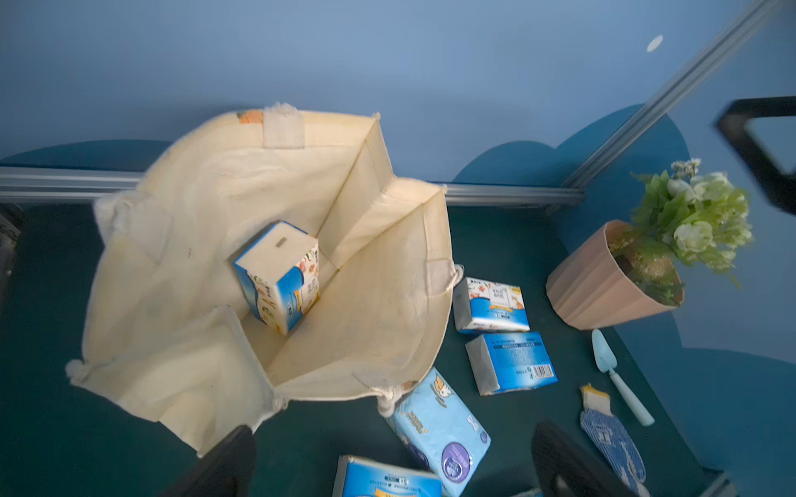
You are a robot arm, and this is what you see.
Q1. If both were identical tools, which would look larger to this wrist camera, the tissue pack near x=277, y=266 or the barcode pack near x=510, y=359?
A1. the tissue pack

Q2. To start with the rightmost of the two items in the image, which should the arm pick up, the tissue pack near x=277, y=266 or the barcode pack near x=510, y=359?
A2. the barcode pack

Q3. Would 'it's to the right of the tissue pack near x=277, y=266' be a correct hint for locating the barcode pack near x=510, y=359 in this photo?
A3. yes

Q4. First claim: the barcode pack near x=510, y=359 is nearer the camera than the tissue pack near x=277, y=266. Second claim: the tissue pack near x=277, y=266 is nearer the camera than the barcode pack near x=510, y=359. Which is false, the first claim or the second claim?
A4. the first claim

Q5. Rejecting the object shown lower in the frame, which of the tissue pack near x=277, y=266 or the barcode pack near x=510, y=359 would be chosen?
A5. the tissue pack

